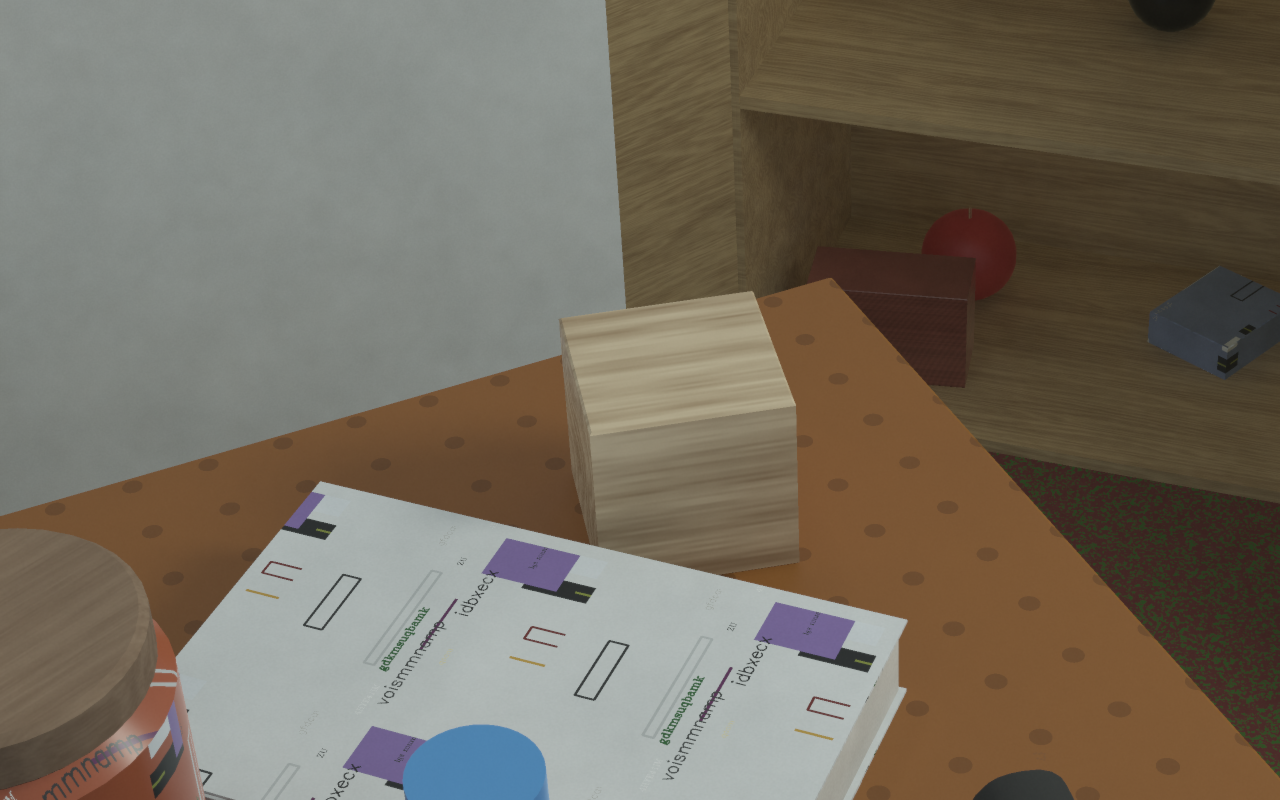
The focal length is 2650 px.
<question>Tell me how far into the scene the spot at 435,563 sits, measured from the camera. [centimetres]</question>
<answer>77.2 cm</answer>
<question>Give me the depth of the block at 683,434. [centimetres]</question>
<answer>76.9 cm</answer>
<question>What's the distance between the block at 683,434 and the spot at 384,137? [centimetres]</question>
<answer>37.8 cm</answer>
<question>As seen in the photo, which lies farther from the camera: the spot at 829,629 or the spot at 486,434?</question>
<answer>the spot at 486,434</answer>
